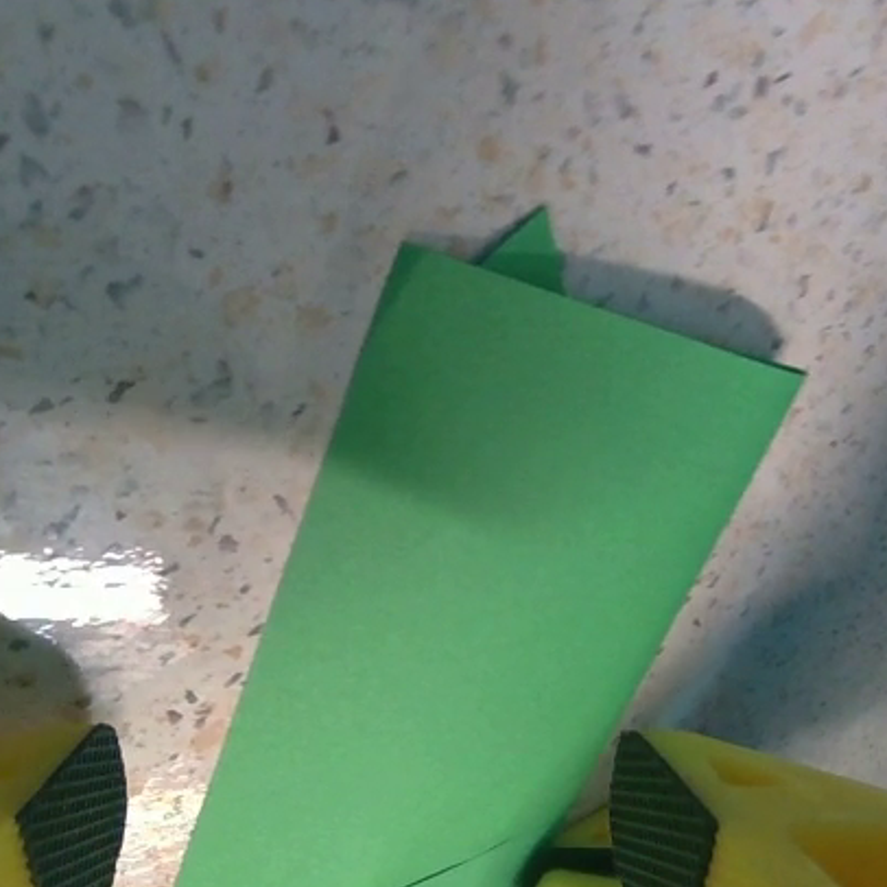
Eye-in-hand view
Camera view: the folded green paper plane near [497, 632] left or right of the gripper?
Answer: Looks like right.
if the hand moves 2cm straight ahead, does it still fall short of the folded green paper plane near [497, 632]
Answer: Yes
